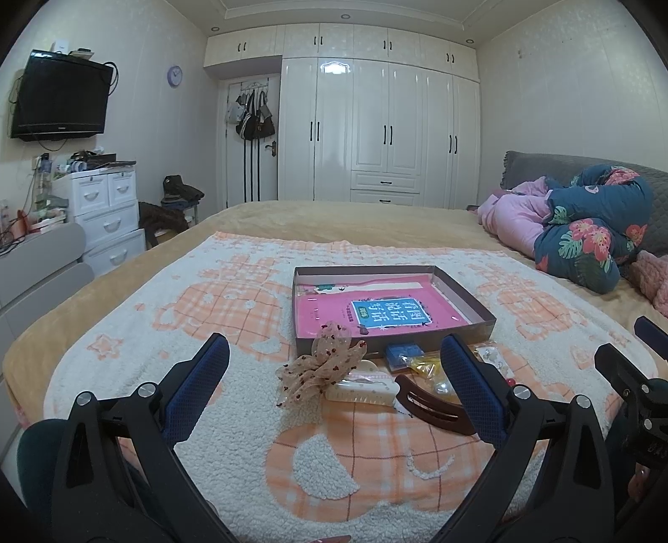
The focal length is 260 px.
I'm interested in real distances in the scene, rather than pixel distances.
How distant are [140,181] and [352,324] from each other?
2.23m

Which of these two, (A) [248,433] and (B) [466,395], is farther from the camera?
(A) [248,433]

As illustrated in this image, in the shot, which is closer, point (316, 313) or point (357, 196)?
point (316, 313)

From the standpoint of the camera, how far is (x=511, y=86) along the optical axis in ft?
5.47

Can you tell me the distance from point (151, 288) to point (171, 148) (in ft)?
7.73

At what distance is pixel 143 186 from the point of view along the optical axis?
168.9cm

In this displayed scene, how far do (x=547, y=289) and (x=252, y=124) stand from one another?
3.40m

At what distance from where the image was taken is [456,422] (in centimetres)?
20.0

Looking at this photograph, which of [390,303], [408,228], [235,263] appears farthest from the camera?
[408,228]

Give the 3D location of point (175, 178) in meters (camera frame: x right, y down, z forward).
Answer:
(-1.543, -0.903, 2.071)

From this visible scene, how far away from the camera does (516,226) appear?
2.741 ft

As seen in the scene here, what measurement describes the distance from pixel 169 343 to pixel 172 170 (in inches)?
98.79

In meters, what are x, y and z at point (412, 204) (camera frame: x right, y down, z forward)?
(0.894, -0.761, 2.803)

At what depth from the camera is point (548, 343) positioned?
0.31 meters

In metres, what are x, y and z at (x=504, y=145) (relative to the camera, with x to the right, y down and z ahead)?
(1.807, -1.315, 2.062)

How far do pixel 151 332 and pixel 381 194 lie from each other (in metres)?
2.75

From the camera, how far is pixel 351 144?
256.9 cm

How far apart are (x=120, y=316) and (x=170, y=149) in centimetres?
242.5

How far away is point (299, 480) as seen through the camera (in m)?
0.16

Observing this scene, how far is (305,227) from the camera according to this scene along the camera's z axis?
0.98 m

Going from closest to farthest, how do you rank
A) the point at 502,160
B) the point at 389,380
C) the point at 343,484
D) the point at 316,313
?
1. the point at 343,484
2. the point at 389,380
3. the point at 316,313
4. the point at 502,160

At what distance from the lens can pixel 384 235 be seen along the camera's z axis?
94.1 centimetres

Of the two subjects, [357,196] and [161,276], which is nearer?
[161,276]
